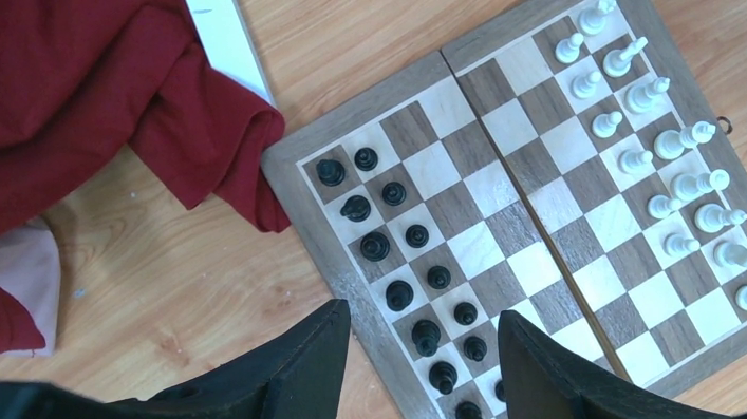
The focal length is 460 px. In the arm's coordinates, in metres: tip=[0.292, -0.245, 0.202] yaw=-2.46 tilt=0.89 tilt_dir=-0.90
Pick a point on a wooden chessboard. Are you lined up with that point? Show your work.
Wooden chessboard: pixel (526, 205)
Where the gripper would land if lowered straight down: (423, 289)
Gap right in the picture ≈ 0.068 m
Gap up in the picture ≈ 0.059 m
Picture right, in the arm's axes = (cos(yaw), sin(yaw)) = (cos(-2.46), sin(-2.46)) = (-0.777, -0.630)
Picture up, in the arm's axes = (-sin(yaw), cos(yaw)) = (0.630, -0.777)
Move = gap right · picture right + gap up · picture up = 0.068 · (-0.777, -0.630) + 0.059 · (0.630, -0.777) = (-0.016, -0.089) m
Target = tip + move = (0.292, -0.245) + (-0.016, -0.089) = (0.276, -0.334) m
Length of the move = √((-0.016)² + (-0.089)²) = 0.090 m
Lined up (within 0.02 m)? 0.090 ≥ 0.02, so no
